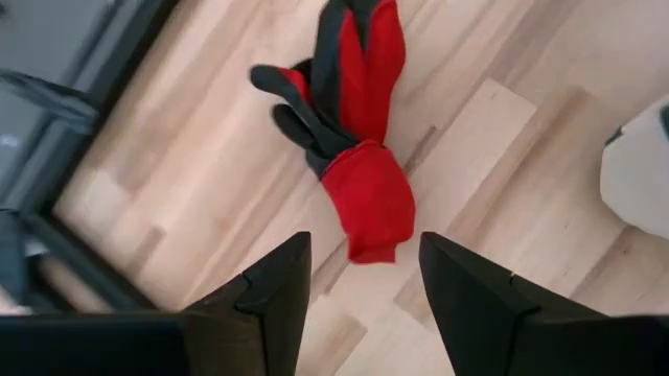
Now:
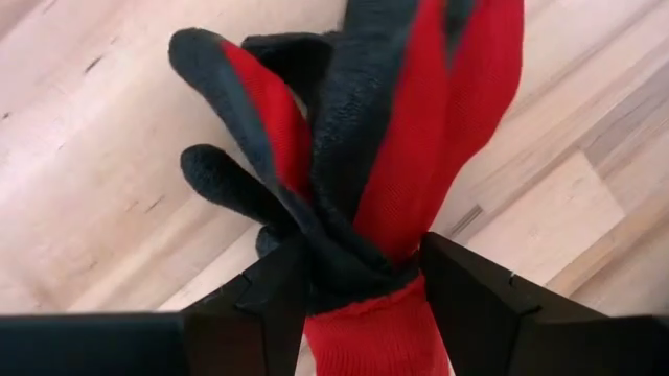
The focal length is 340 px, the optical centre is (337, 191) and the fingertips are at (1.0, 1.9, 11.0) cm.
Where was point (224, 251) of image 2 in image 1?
[296, 185]
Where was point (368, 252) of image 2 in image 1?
[346, 133]
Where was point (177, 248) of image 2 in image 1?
[275, 187]
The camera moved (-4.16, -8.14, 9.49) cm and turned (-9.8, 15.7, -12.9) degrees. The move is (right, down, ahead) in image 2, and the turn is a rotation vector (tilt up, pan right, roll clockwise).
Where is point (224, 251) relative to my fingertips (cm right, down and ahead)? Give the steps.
Match in image 1: (296, 185)
Lens distortion: small
With the camera's turn undone = (296, 185) rotated by (9.8, -15.7, 12.9) degrees = (204, 102)
Shift in y = 102 - 251 = -149 px
Pixels from centre = 102 - 191 = -89 px
Depth = (focal length * move down - pixels from centre * move ahead) / shift = (340 * (-8.14) - (-89) * 9.49) / (-149) = (-2767.6 - (-844.61)) / (-149) = -1922.99 / (-149) = 12.9 cm
Right of the camera = (x - centre x) * depth / focal length = (224 - 337) * 12.9 / 340 = -4.3 cm
Down from the camera = (y - centre y) * depth / focal length = (251 - 191) * 12.9 / 340 = 2.3 cm
Offset = (right, down, depth) - fingertips = (-4.3, 2.3, 12.9) - (1.0, 1.9, 11.0) = (-5.3, 0.4, 1.9) cm
Would the fingertips close on that exact spot? no
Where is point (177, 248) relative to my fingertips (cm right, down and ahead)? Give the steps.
Match in image 1: (275, 187)
Lens distortion: small
With the camera's turn undone = (275, 187) rotated by (9.8, -15.7, 12.9) degrees = (179, 98)
Shift in y = 98 - 248 = -150 px
Pixels from centre = 98 - 191 = -93 px
Depth = (focal length * move down - pixels from centre * move ahead) / shift = (340 * (-8.14) - (-93) * 9.49) / (-150) = (-2767.6 - (-882.57)) / (-150) = -1885.03 / (-150) = 12.6 cm
Right of the camera = (x - centre x) * depth / focal length = (177 - 337) * 12.6 / 340 = -5.9 cm
Down from the camera = (y - centre y) * depth / focal length = (248 - 191) * 12.6 / 340 = 2.1 cm
Offset = (right, down, depth) - fingertips = (-5.9, 2.1, 12.6) - (1.0, 1.9, 11.0) = (-6.9, 0.2, 1.6) cm
Would the fingertips close on that exact spot? no
